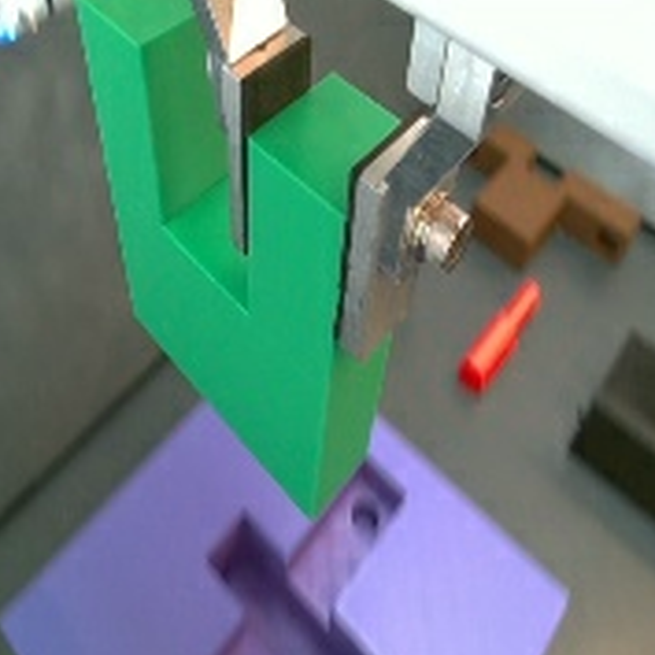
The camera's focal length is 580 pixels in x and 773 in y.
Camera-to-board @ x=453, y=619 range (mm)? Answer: 322 millimetres.
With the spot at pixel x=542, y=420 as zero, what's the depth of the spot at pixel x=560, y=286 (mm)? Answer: 79 millimetres.
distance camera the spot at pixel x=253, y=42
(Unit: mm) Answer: 135 millimetres.
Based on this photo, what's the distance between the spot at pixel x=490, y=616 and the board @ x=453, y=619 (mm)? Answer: 21 millimetres.
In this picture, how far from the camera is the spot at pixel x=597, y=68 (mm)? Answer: 71 millimetres.
